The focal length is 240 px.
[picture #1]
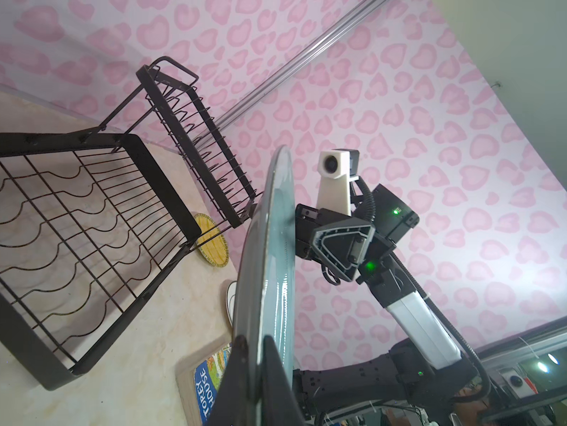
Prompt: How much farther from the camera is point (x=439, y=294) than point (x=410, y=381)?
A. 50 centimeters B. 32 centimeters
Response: B.

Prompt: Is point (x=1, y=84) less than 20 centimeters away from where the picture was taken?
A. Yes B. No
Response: B.

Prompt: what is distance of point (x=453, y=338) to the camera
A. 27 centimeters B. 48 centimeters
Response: B.

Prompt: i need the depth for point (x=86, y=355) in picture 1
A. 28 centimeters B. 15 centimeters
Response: A.

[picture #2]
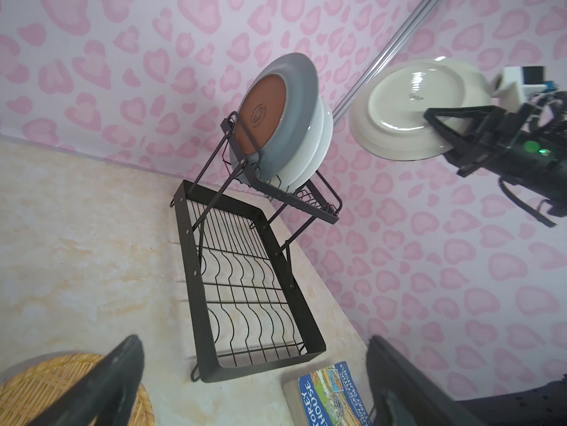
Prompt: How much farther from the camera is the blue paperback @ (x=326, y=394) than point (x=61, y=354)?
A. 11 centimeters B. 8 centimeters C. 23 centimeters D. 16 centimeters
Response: C.

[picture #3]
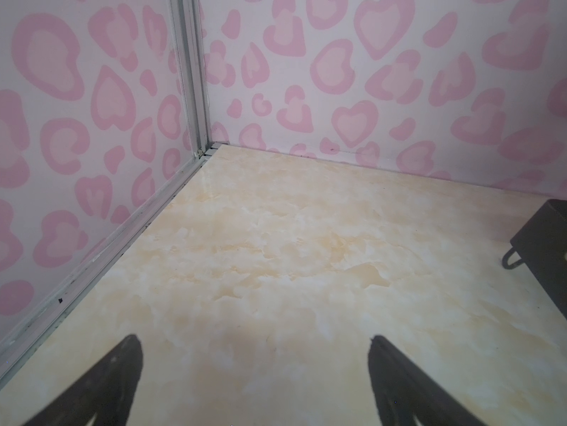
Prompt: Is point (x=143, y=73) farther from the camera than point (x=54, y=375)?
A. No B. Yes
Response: B.

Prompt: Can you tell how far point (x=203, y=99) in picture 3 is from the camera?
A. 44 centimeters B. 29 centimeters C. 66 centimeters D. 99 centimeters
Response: A.

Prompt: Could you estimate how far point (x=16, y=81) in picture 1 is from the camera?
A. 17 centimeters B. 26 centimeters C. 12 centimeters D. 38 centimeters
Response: D.

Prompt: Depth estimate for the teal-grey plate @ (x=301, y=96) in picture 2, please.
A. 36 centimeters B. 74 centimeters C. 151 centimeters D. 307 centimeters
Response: A.

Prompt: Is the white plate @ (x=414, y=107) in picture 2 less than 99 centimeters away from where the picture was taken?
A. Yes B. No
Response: A.

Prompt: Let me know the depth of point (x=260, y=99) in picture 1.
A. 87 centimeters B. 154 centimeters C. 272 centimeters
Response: A.

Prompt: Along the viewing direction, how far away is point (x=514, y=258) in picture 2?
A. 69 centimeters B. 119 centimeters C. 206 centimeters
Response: A.

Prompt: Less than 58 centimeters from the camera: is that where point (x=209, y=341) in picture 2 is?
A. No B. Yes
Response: B.

